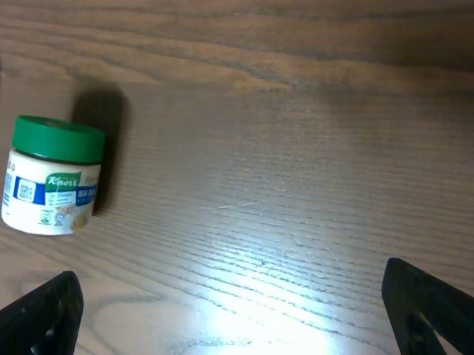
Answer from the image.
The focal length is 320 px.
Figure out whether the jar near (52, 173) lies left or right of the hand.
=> Left
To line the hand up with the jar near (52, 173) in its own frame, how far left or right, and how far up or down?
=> 0.125 meters to the left, 0.022 meters down
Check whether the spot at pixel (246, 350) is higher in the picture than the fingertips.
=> No
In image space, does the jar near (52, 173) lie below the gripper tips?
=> No
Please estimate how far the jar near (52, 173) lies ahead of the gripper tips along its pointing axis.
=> Approximately 0.137 meters
